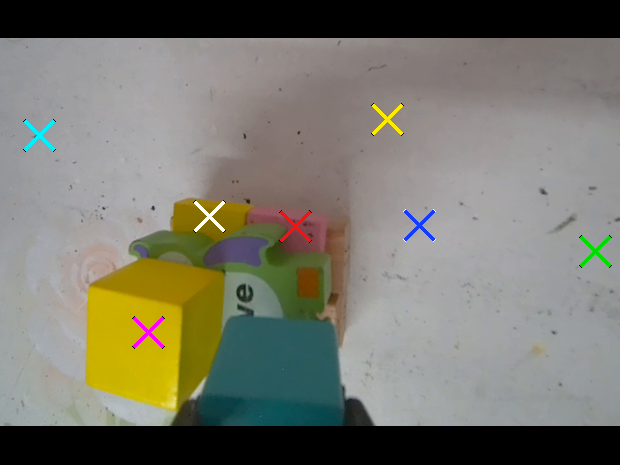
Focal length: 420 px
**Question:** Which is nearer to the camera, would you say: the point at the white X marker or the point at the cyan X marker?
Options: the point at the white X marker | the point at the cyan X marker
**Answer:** the point at the white X marker

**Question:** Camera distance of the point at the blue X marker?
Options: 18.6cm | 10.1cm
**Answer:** 18.6cm

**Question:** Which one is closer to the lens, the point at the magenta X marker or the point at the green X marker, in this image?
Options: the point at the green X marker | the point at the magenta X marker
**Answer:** the point at the magenta X marker

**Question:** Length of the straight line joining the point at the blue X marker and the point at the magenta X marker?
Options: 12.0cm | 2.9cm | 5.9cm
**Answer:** 12.0cm

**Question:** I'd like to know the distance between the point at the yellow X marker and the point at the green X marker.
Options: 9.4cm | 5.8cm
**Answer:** 9.4cm

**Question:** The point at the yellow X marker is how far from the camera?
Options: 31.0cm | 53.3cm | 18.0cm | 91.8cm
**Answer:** 18.0cm

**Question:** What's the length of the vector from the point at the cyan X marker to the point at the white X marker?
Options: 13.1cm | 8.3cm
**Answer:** 13.1cm

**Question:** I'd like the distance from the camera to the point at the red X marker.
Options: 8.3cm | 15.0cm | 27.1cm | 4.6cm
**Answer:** 15.0cm

